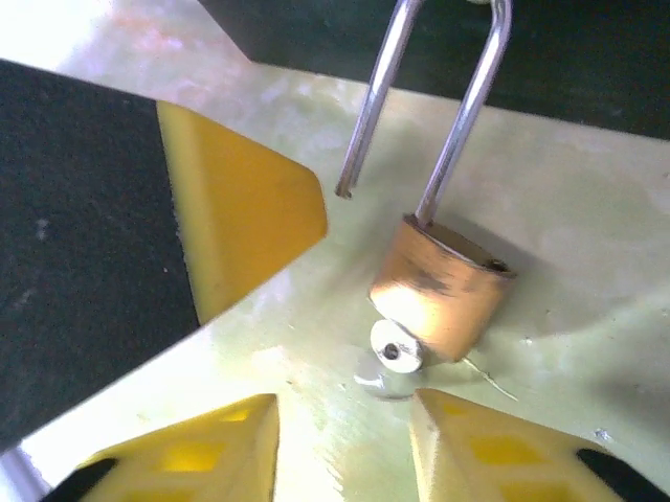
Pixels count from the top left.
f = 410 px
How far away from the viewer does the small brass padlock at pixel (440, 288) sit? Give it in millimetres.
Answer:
About 94 mm.
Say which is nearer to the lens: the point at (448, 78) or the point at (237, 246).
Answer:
The point at (237, 246).
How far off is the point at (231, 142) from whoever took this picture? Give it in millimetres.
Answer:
About 67 mm.
